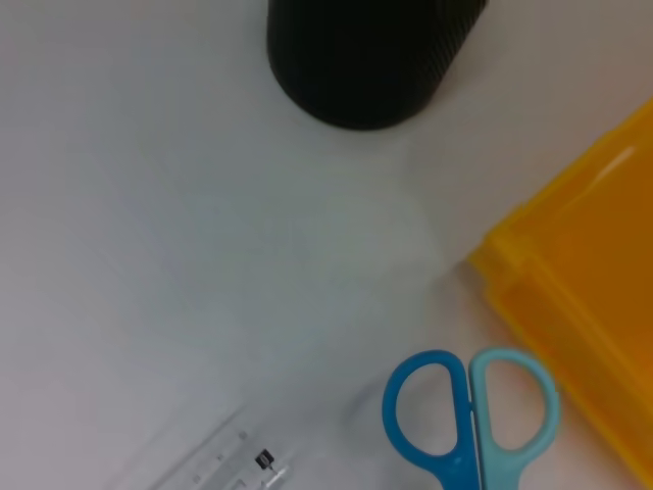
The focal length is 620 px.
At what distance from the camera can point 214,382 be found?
230mm

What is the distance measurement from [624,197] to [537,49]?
0.261 ft

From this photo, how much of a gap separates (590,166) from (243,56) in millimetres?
156

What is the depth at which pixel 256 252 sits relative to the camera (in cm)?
24.5

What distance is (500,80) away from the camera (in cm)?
28.2

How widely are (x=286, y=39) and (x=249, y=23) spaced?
0.143 feet

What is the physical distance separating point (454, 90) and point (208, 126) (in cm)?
11.0

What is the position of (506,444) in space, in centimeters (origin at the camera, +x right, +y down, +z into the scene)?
(6.7, 7.6, 24.0)

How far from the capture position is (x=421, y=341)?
0.806 feet

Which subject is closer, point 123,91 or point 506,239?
point 506,239

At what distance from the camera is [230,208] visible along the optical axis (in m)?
0.25

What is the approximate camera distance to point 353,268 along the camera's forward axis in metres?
0.25

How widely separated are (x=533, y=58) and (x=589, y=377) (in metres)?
0.15

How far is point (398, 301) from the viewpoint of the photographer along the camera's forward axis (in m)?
0.25

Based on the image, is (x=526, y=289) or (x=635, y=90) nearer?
(x=526, y=289)

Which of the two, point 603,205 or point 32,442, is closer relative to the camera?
point 32,442

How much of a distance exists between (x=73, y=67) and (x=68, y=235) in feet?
0.23

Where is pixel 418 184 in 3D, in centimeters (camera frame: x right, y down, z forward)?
(3.6, -2.7, 26.3)

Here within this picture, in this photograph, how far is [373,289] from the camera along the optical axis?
0.25 meters

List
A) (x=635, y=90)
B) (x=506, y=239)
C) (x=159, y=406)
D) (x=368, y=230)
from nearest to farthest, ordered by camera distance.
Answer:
(x=506, y=239)
(x=159, y=406)
(x=368, y=230)
(x=635, y=90)

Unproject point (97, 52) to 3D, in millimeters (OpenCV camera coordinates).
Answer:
(-97, -80, 257)

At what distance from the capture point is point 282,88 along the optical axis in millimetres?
264

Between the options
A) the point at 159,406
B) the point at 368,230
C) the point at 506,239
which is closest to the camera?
the point at 506,239
